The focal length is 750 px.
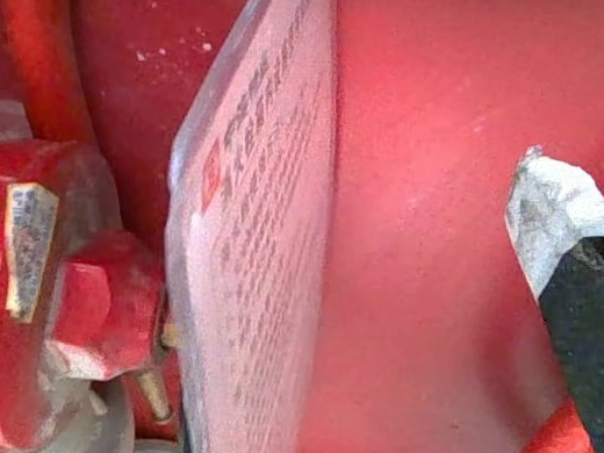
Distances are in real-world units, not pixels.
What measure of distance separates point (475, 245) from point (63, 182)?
0.475 feet

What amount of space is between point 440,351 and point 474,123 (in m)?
0.104

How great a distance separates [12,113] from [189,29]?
0.083m

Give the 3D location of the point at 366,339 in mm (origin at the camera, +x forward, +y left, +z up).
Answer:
(312, -25, -45)

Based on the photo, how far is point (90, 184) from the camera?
0.705 ft

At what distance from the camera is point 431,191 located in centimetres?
26.1

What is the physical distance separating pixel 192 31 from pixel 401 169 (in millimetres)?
82

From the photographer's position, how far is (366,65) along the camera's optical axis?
0.772 feet

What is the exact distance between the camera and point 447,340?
0.304 m

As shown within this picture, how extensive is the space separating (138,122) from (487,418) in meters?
0.189

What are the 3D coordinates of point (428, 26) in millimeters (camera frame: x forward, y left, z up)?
(224, -35, 58)

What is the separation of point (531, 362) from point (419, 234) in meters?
0.072

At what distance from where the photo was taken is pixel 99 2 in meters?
0.233

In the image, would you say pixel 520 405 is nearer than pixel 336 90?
No

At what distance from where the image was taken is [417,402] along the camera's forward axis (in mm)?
332

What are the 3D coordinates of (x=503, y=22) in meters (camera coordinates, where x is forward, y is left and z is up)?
(0.221, -0.055, 0.057)

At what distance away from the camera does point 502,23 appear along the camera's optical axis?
221mm

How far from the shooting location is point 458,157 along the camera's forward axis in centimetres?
25.0

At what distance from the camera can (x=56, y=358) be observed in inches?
7.92
